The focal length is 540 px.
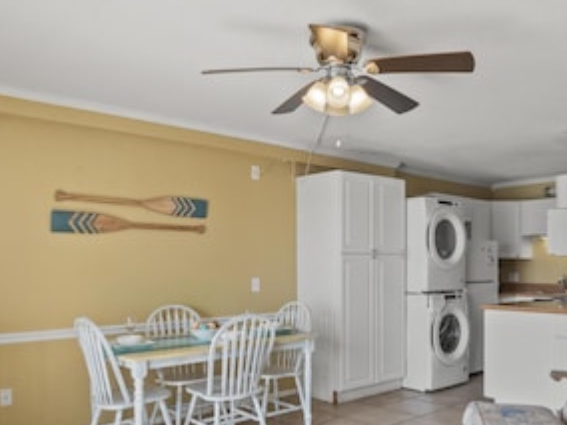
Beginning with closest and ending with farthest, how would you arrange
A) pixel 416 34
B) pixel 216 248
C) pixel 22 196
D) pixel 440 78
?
pixel 416 34 → pixel 440 78 → pixel 22 196 → pixel 216 248

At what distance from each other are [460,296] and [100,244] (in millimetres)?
3564

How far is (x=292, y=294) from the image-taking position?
5.27 m

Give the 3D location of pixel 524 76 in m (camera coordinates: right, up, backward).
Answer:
(1.47, 0.81, -3.22)

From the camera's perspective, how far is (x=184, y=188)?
466 cm

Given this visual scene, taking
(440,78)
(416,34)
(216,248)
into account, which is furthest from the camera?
(216,248)

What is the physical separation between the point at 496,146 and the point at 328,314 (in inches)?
88.5

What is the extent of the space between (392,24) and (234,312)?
3.01 meters

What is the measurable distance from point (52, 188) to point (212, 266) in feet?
4.53

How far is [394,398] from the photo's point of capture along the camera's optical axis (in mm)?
4999

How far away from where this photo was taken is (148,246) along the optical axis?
4.42 metres

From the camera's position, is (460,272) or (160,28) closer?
(160,28)

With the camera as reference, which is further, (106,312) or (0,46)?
(106,312)

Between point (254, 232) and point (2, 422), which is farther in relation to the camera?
point (254, 232)

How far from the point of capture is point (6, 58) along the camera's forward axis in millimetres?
3269

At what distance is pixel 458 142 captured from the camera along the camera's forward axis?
493cm

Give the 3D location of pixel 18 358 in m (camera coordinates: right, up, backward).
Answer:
(-1.75, -1.00, -3.82)

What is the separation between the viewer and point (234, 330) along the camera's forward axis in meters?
3.63

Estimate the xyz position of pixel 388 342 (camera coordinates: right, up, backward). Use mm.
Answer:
(1072, -1308, -5262)

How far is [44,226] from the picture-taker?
399cm

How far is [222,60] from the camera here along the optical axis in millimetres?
3171

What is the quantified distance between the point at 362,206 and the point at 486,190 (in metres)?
2.99

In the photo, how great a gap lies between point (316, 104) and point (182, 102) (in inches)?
59.5
